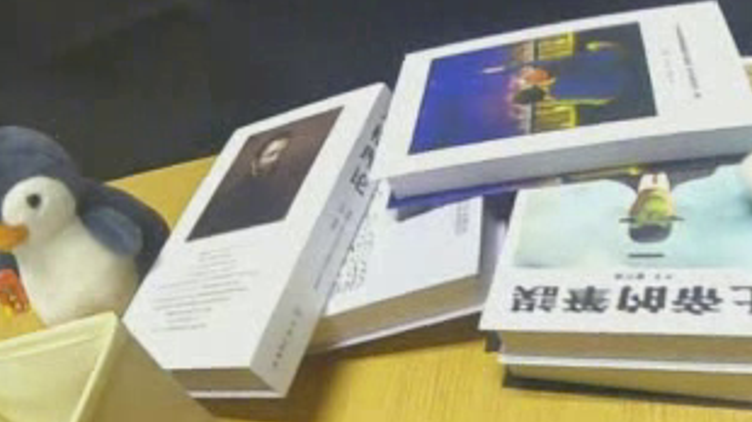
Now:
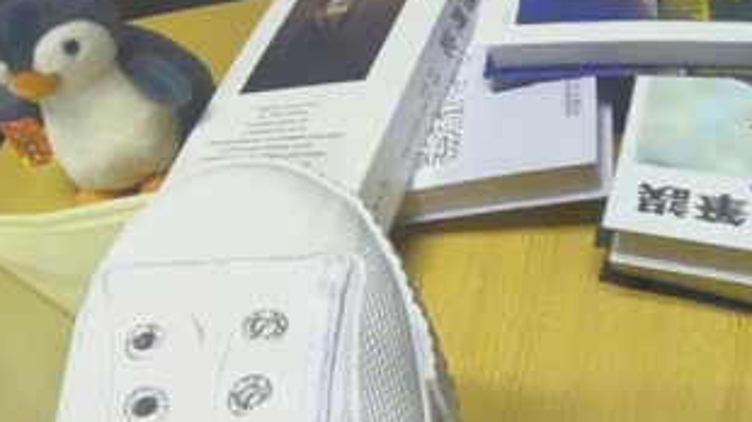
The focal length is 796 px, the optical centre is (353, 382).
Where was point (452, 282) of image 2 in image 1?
[368, 401]
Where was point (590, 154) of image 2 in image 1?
[477, 266]
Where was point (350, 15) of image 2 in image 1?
[279, 163]
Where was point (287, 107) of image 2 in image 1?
[220, 251]
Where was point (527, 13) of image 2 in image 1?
[419, 143]
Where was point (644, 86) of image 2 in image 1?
[524, 198]
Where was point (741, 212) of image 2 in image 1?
[604, 299]
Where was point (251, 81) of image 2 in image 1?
[195, 229]
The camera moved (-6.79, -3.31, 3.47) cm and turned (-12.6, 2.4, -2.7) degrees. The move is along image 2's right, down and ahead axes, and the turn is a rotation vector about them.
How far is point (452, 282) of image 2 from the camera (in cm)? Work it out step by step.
Same point in image 1: (368, 401)
Lens distortion: too large to triangulate
Depth ≈ 46.7 cm
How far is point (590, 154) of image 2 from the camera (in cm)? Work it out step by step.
Same point in image 1: (477, 266)
Lens distortion: too large to triangulate
Depth ≈ 38.1 cm
